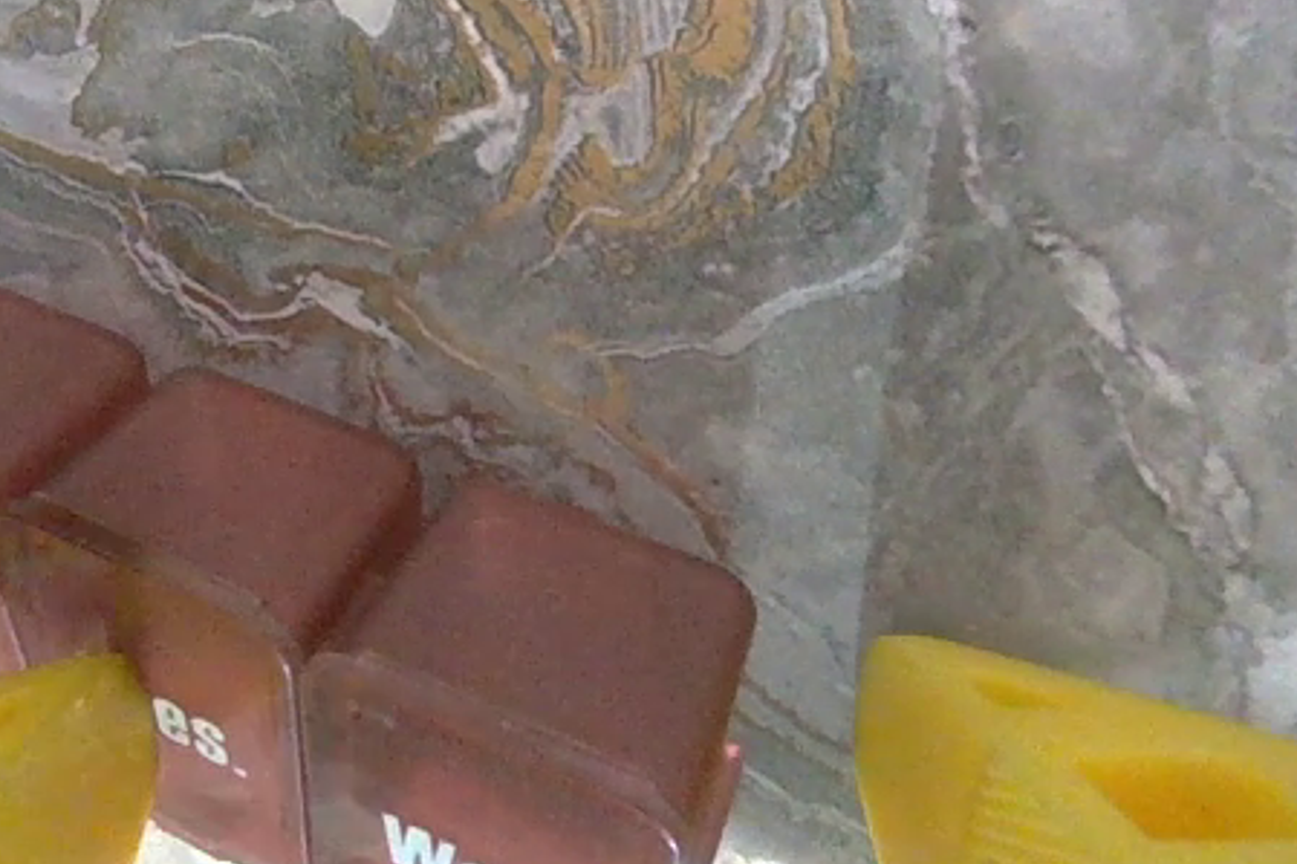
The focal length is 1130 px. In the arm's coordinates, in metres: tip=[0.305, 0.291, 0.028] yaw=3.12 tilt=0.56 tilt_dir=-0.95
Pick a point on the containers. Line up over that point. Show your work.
Containers: at (226, 533)
Going straight down, the gripper lands at: (501, 700)
Error right in the image ~ -0.016 m
Error up in the image ~ 0.017 m
Image right, in the arm's axes = (cos(yaw), sin(yaw)) = (cos(3.12), sin(3.12)) = (-1.000, 0.022)
Image up, in the arm's axes = (-sin(yaw), cos(yaw)) = (-0.022, -1.000)
Move = error right * image right + error up * image up = -0.016 * (-1.000, 0.022) + 0.017 * (-0.022, -1.000) = (0.016, -0.017) m
New position = tip + move = (0.305, 0.291) + (0.016, -0.017) = (0.321, 0.274) m
Distance to move = sqrt(0.016**2 + (-0.017)**2) = 0.023 m
Lined up before the move (within 0.02 m)? 0.023 >= 0.02, so no
